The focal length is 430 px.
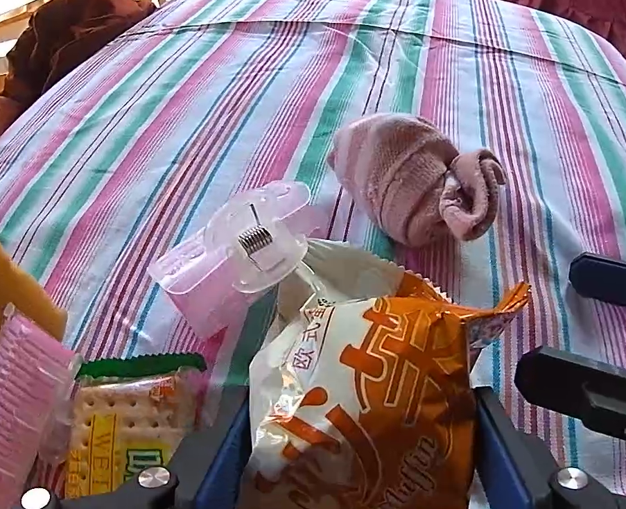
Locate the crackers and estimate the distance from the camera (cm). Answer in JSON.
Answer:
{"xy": [129, 420], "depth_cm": 12.8}

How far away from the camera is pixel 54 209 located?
22.4 cm

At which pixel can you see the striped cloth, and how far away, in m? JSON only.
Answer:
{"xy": [302, 39], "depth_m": 0.333}

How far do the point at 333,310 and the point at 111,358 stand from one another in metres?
0.11

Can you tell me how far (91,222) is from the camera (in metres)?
0.21

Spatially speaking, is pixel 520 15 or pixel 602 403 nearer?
pixel 602 403

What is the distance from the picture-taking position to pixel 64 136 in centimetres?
27.1

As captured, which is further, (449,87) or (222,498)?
(449,87)

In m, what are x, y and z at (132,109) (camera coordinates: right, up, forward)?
(-0.133, 0.106, 0.280)

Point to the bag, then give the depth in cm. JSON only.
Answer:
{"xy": [371, 392], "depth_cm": 9.0}

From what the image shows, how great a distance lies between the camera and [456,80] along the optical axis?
27.7cm

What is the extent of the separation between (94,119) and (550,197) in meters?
0.31

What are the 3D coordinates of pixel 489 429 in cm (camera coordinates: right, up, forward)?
(4.1, -4.2, 8.9)

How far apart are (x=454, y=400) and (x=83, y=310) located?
0.17m

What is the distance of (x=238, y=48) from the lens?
0.33m

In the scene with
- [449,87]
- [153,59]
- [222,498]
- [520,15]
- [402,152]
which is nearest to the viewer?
[222,498]

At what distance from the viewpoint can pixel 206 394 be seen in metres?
0.15

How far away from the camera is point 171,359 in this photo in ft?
0.47

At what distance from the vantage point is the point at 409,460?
8.6 cm

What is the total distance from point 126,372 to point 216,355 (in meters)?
0.04
